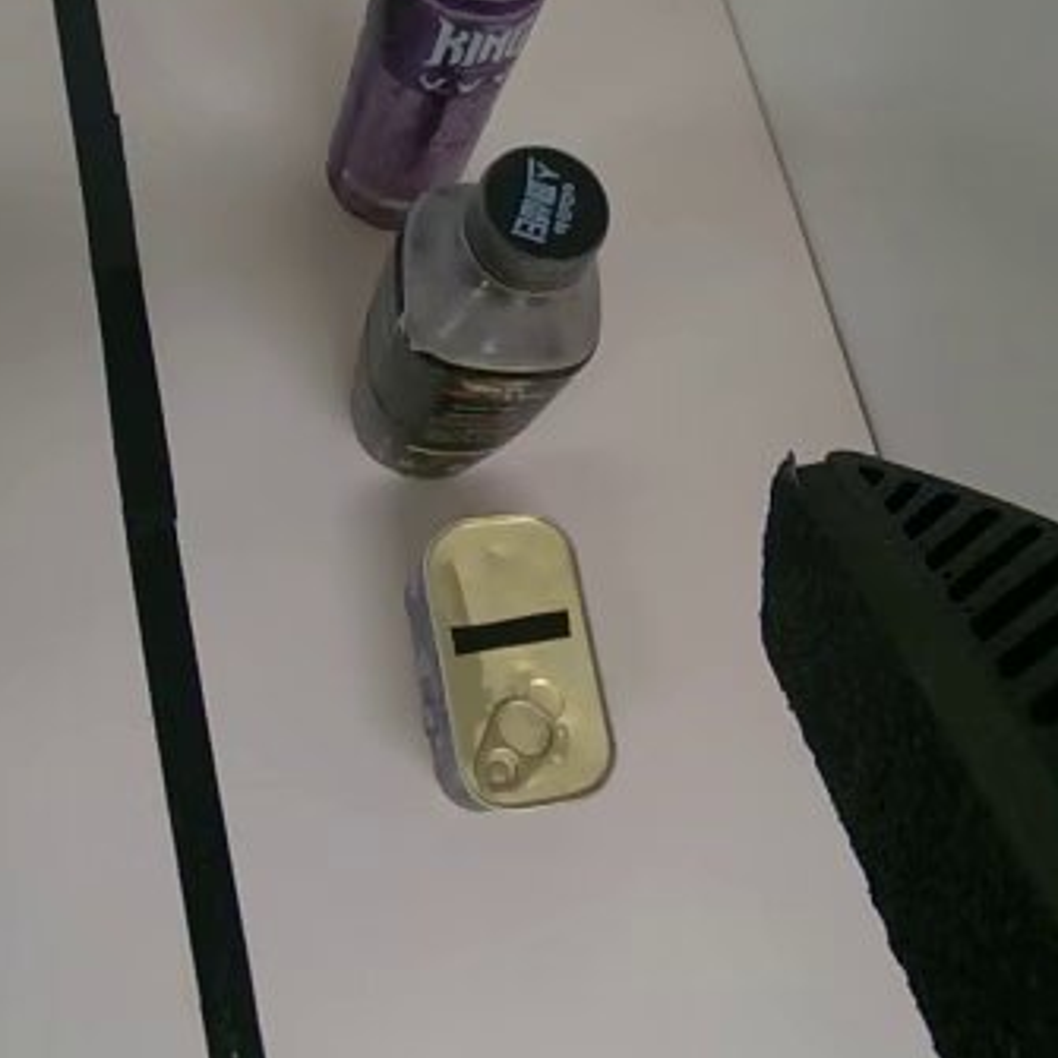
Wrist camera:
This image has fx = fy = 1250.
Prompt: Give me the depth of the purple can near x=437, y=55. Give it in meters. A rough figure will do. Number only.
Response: 0.42

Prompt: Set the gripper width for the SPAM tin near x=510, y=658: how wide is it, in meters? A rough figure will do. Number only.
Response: 0.06

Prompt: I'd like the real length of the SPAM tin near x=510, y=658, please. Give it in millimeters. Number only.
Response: 99

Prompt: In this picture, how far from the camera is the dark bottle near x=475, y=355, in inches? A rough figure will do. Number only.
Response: 15

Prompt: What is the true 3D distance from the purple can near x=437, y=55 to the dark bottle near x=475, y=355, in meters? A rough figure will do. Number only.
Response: 0.11

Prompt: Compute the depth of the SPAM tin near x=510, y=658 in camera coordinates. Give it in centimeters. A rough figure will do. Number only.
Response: 43

